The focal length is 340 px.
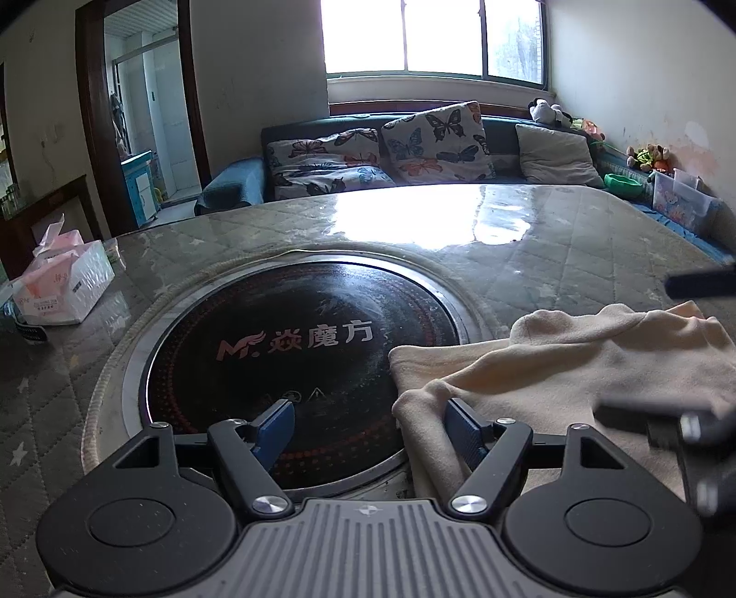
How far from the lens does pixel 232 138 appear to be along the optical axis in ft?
5.542

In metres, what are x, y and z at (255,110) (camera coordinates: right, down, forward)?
(-0.664, -1.244, 1.626)

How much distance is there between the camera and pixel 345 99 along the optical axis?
2.159 metres

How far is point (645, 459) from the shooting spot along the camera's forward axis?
0.379 feet

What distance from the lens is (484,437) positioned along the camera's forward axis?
0.104 m

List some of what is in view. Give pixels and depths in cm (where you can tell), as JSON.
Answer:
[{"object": "round black glass cooktop", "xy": [295, 350]}, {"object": "large round bench", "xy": [529, 258], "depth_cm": 31.1}, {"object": "cream-coloured soft fabric garment", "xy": [575, 364], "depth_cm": 17.2}]

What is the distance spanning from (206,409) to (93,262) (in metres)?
0.258

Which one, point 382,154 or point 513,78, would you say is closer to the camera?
point 382,154

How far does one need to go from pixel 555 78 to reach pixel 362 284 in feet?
10.903

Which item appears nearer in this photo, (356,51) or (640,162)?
(640,162)

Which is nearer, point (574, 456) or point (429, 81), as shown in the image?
point (574, 456)

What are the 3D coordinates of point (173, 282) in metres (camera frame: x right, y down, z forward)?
(-0.208, -0.045, 0.318)

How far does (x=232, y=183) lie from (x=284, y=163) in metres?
0.518

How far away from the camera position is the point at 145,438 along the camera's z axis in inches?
3.19

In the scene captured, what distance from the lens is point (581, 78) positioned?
1855 millimetres

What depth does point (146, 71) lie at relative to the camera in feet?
8.039

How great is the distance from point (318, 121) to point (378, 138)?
0.355 meters

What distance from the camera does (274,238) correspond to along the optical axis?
0.379m
